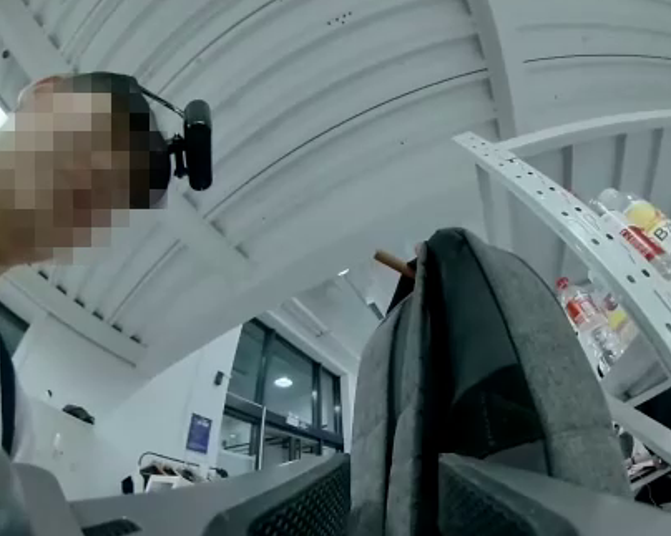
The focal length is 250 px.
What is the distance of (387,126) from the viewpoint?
129.2 centimetres

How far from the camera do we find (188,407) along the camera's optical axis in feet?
8.24

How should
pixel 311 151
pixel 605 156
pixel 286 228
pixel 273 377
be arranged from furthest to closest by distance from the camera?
1. pixel 273 377
2. pixel 286 228
3. pixel 311 151
4. pixel 605 156

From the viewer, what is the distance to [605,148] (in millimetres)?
371

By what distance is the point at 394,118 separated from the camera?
126.6 centimetres

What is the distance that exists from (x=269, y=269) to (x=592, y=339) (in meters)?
1.80

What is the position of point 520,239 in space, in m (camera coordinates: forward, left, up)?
(0.554, -0.477, 0.096)

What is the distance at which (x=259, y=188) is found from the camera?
153.3 cm

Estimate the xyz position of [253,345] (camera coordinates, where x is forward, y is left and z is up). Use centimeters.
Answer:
(388.8, 133.7, -118.6)

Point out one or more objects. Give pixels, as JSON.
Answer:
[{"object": "backpack", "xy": [479, 364]}]

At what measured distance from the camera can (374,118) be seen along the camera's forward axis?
1.27m

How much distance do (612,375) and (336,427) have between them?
468.8cm

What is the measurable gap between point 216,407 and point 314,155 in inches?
115.67

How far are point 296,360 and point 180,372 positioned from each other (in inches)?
81.24

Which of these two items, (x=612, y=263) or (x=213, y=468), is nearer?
(x=612, y=263)

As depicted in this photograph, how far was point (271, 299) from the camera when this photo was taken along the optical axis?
1.95 metres

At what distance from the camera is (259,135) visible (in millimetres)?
1362

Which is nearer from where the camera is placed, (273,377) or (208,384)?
(208,384)
